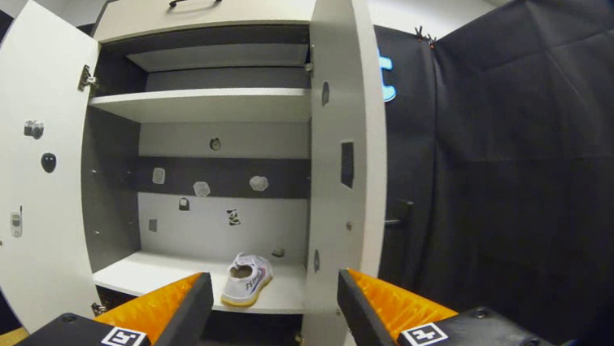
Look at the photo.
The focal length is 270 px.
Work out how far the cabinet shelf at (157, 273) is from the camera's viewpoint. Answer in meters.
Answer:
That's 0.515 m.
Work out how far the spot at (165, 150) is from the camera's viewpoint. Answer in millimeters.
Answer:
Depth: 680 mm.
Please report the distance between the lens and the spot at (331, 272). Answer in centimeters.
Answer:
26.5 cm from the camera.
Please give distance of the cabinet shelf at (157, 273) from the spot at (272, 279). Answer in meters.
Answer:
Approximately 0.282 m.
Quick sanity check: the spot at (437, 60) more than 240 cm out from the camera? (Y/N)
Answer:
N
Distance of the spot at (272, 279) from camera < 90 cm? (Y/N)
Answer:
Y
